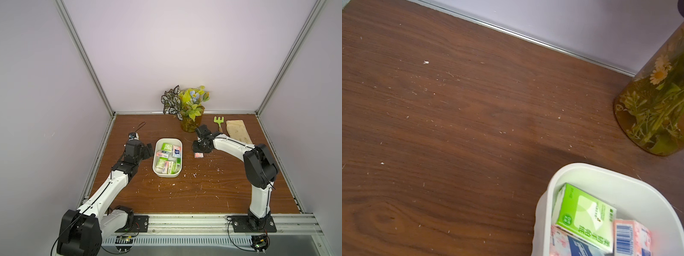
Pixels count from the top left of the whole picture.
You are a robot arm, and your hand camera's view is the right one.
i need the depth for the packets at [584, 213]
In mm, please. Answer: 242
What's the grasp width for the packets at [584, 213], in mm? Answer: 69
